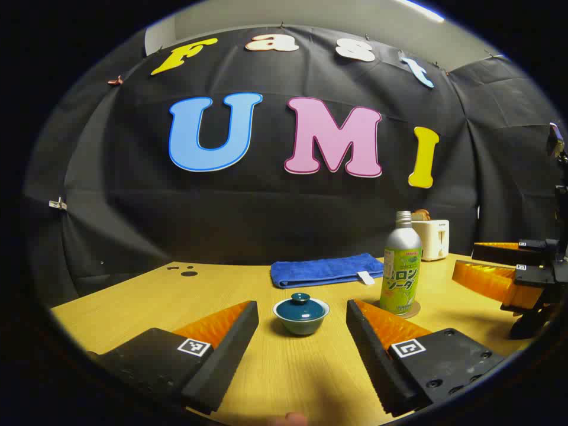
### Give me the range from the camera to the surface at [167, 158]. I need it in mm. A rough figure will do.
540 mm

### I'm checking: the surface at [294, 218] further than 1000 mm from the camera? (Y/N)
N

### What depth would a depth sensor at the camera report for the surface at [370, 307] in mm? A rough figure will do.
119 mm

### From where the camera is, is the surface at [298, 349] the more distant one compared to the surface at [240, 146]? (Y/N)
N

